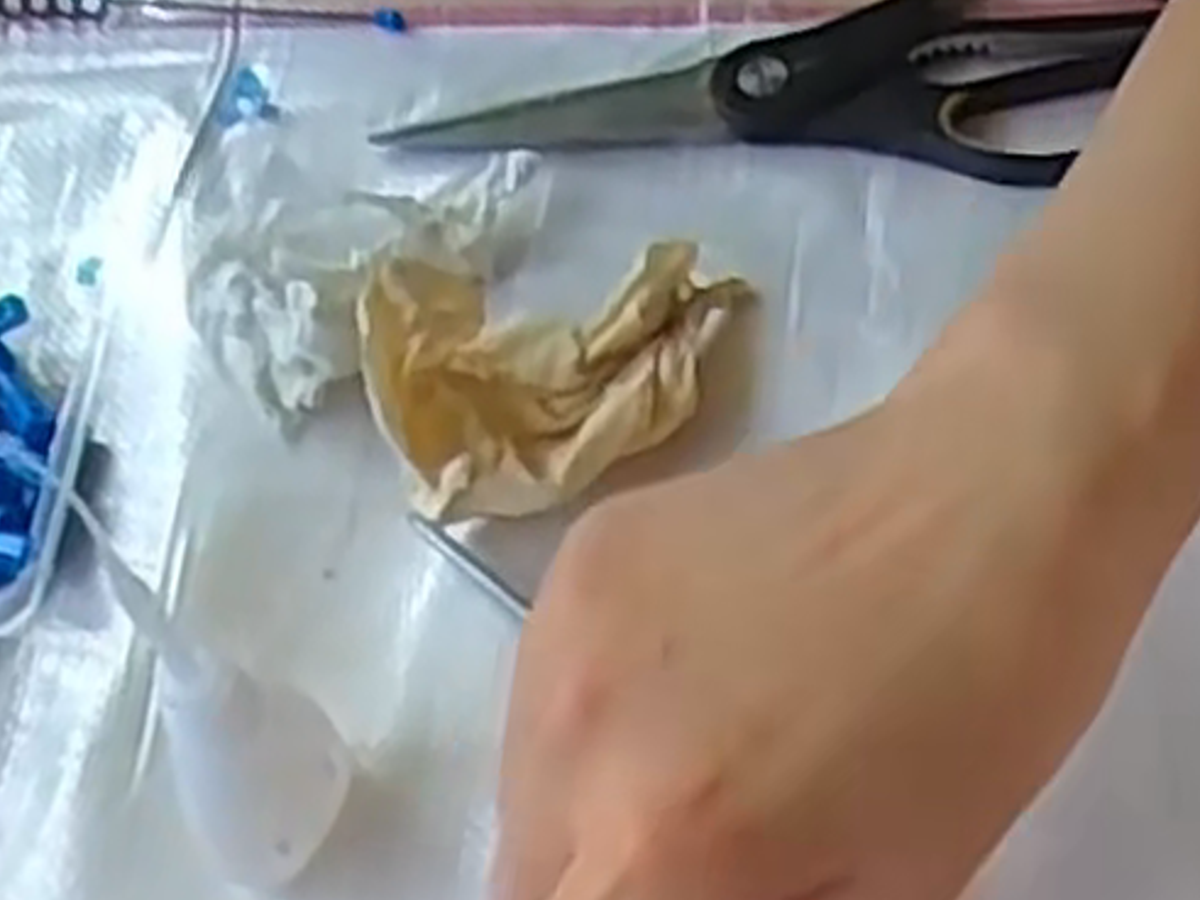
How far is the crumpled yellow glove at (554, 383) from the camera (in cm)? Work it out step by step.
Opposite edges: (356, 298), (750, 298)
Real size ~ 9.0 cm
Size in the image = 750 - 356 = 394 px
Focal length ~ 1860 px
Distance = focal length * real size / size in the image = 1860 * 9.0 / 394 = 42.5 cm
